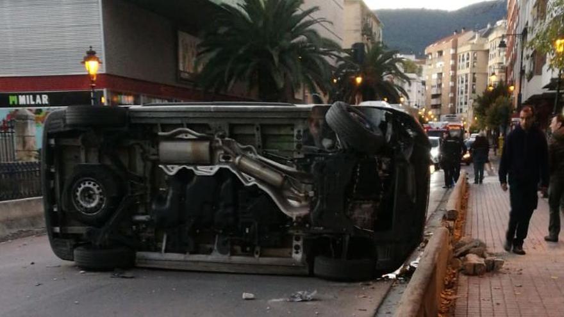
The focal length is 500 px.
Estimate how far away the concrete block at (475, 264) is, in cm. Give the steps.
Edges: (461, 264), (486, 264)
Physical size ≈ 27.0 cm
Size in pixels = 486 − 461 = 25 px
Depth = focal length × physical size / size in pixels = 500 × 27.0 / 25 = 540.0 cm
